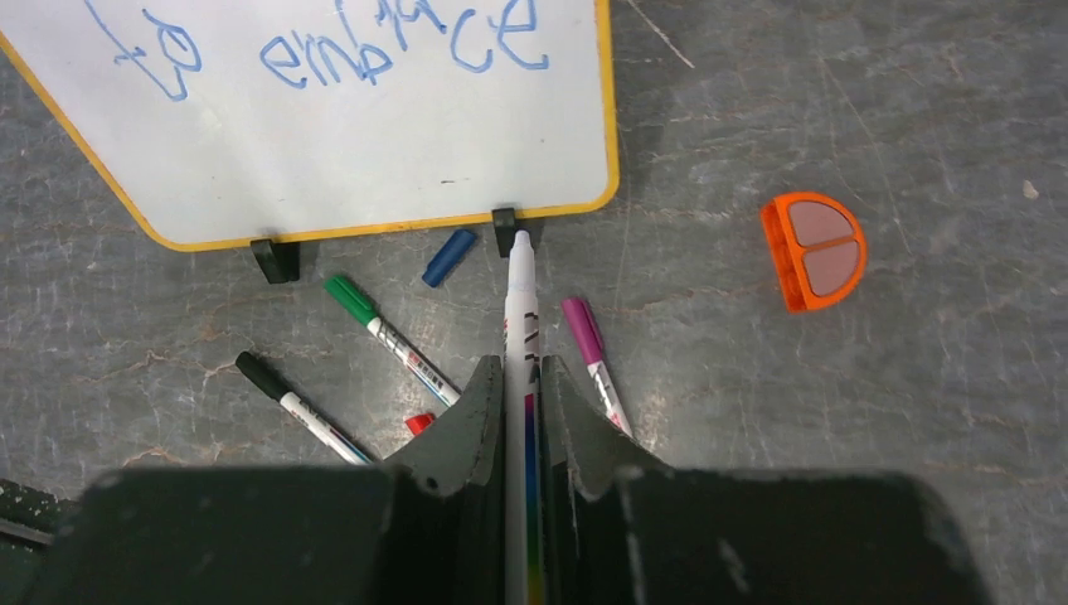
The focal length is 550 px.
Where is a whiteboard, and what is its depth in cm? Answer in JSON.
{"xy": [291, 120], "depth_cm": 28.6}
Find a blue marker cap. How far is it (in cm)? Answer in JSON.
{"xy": [450, 255], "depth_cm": 33.6}
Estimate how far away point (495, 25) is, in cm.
24.8
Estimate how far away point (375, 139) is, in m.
0.292
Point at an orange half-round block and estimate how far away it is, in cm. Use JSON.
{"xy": [814, 232], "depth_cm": 28.7}
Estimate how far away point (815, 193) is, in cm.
28.8
